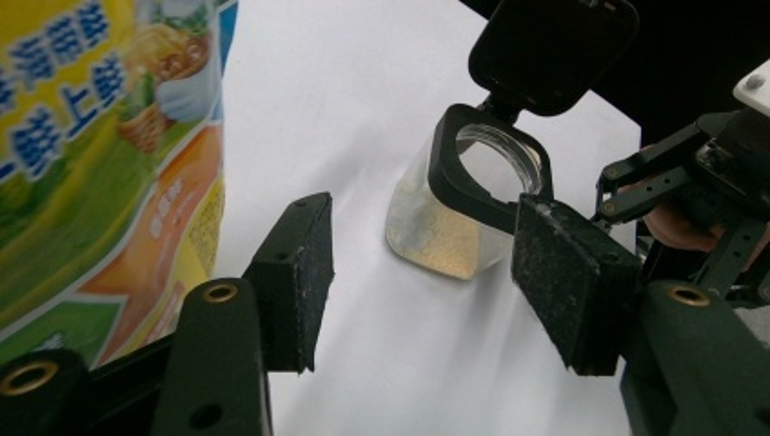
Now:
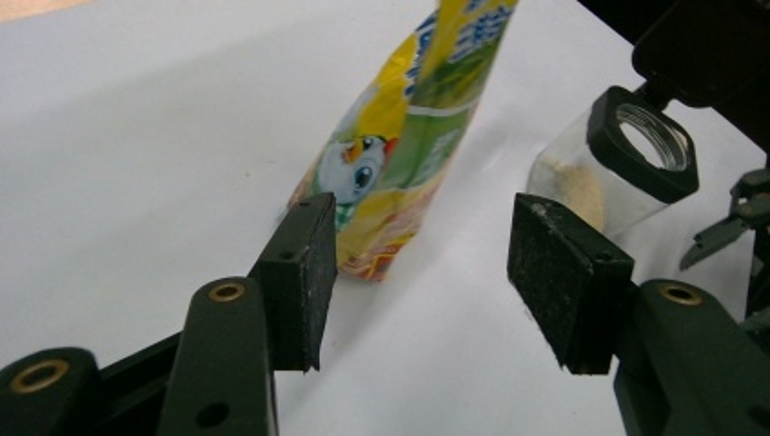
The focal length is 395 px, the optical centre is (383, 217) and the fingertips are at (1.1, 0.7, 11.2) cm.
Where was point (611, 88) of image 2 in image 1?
[450, 107]
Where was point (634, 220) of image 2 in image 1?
[494, 262]
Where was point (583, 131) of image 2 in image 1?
[427, 164]
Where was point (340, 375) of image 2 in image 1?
out of view
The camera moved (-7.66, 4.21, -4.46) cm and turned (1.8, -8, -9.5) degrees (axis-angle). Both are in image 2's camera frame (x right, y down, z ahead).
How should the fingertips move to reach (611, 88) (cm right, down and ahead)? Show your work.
In image 1: (450, 107)
Lens distortion: small
With the camera's turn undone = (450, 107) rotated by (-1.8, 8, 9.5) degrees = (525, 134)
Parallax in x = 525 − 611 = -86 px
Pixels from centre = 525 − 383 = 142 px
Depth = (focal length × move right − pixels from centre × move ahead) / parallax = (395 × (-7.66) − 142 × (-4.46)) / (-86) = (-3025.7 − (-633.32)) / (-86) = -2392.38 / (-86) = 27.8 cm
Right of the camera ≈ 16.2 cm
Down from the camera ≈ -9.2 cm
From the fingertips = (right, down, depth) − fingertips = (16.2, -9.2, 27.8) − (1.1, 0.7, 11.2) = (15.1, -9.9, 16.6) cm
Between the fingers? no
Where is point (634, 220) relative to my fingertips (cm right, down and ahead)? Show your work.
In image 1: (494, 262)
Lens distortion: small
With the camera's turn undone = (494, 262) rotated by (-1.8, 8, 9.5) degrees = (546, 301)
Parallax in x = 546 − 634 = -88 px
Pixels from centre = 546 − 383 = 163 px
Depth = (focal length × move right − pixels from centre × move ahead) / parallax = (395 × (-7.66) − 163 × (-4.46)) / (-88) = (-3025.7 − (-726.98)) / (-88) = -2298.72 / (-88) = 26.1 cm
Right of the camera ≈ 16.8 cm
Down from the camera ≈ 0.2 cm
From the fingertips = (right, down, depth) − fingertips = (16.8, 0.2, 26.1) − (1.1, 0.7, 11.2) = (15.7, -0.5, 14.9) cm
Between the fingers? no
